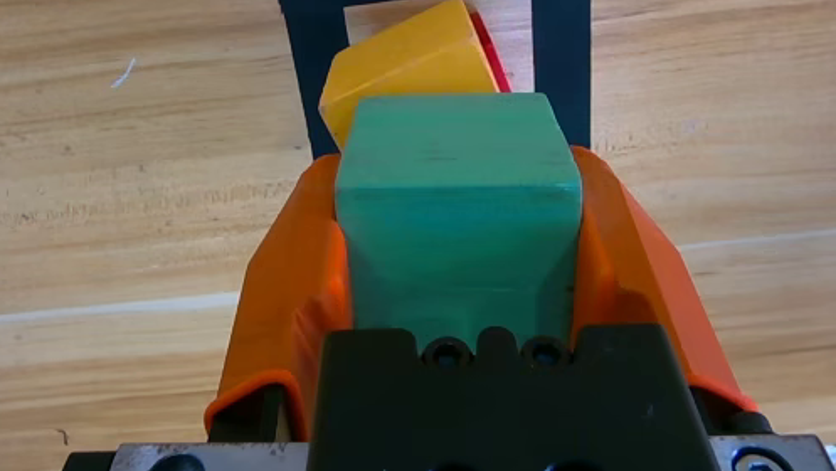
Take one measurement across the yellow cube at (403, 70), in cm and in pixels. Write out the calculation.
Actual span ≈ 3.9 cm
Edge pixels: (319, 101), (479, 43)
Span in pixels = sqrt((479 - 319)^2 + (101 - 43)^2) = 170 px
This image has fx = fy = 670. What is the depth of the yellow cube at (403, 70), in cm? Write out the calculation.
Depth = focal length * actual span / span in pixels = 670 * 3.9 / 170 = 15.4 cm
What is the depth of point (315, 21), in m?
0.222
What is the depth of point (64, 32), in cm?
22.3
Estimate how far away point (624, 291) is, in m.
0.097
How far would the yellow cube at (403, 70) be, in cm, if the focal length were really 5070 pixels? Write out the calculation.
Depth = focal length * actual span / span in pixels = 5070 * 3.9 / 170 = 116.3 cm
